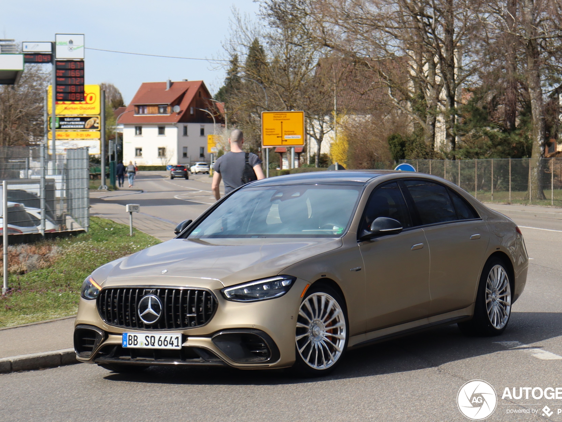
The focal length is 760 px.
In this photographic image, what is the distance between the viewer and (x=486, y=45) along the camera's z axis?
102ft

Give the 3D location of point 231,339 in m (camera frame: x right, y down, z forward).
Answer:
(-0.33, 0.84, 4.98)

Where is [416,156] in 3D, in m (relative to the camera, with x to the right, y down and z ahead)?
(7.38, -2.98, 40.91)

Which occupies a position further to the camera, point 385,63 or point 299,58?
point 299,58

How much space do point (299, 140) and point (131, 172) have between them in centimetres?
2688

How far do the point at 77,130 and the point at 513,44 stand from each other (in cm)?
3089

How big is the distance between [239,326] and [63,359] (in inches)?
83.9

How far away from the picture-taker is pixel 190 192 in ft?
153

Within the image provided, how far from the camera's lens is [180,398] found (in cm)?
500

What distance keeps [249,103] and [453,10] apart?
1603cm

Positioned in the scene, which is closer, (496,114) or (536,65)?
(536,65)

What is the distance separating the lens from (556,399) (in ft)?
15.9

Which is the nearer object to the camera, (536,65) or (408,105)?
(536,65)

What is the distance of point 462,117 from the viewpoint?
125 ft

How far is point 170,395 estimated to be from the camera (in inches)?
201

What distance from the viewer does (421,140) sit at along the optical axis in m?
40.7

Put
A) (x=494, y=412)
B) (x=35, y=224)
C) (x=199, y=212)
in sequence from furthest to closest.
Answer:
1. (x=199, y=212)
2. (x=35, y=224)
3. (x=494, y=412)

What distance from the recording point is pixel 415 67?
3764cm

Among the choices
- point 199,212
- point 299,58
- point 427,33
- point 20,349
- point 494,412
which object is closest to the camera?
point 494,412

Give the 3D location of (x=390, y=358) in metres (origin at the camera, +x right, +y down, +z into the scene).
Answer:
(0.88, 1.19, 6.06)

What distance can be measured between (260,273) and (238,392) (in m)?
0.83

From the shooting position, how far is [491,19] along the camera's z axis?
30802 mm

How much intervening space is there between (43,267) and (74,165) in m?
5.81
